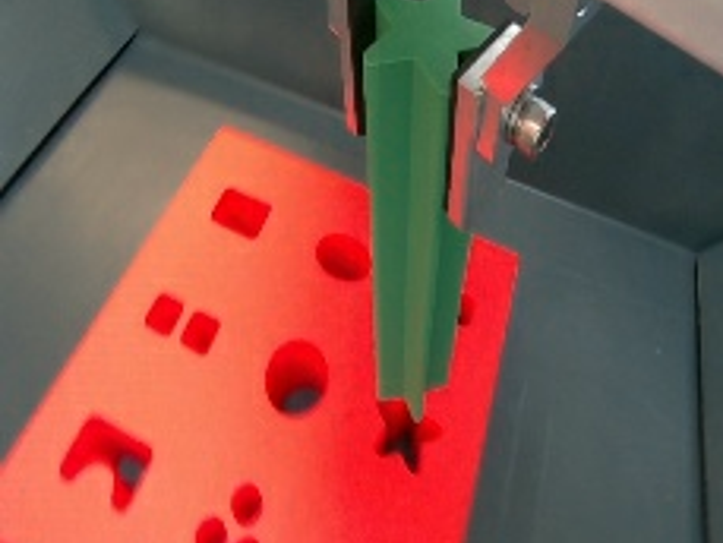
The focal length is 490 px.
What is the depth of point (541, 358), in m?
0.352
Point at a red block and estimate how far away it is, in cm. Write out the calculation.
Position in the image: (216, 462)
Edges: (85, 338), (468, 510)
Apparent size = √((468 - 85)² + (510 - 338)²) = 420 px
Actual size ≈ 22.5 cm
Depth = focal length × actual size / apparent size = 490 × 22.5 / 420 = 26.2 cm
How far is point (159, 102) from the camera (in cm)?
43.7
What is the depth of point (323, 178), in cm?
34.6
